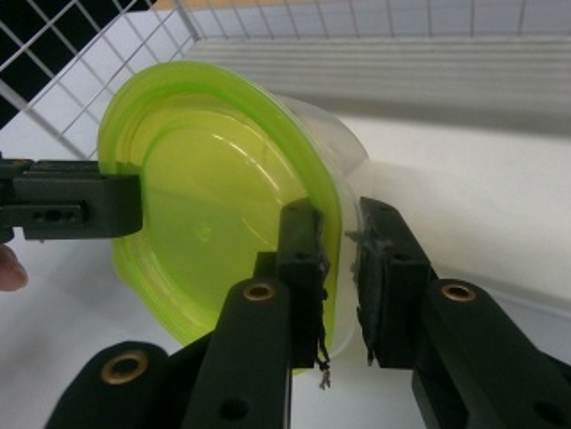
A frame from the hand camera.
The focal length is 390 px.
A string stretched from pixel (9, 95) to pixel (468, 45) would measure 28.7 centimetres.
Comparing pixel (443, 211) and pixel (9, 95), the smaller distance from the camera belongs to pixel (443, 211).
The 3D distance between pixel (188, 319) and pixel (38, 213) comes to 6.5 centimetres.
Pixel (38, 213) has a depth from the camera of 13.0 centimetres.
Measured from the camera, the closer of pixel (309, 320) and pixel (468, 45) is pixel (309, 320).
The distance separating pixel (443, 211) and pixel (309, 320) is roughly 12.3 centimetres.
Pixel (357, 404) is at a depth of 15.8 centimetres.
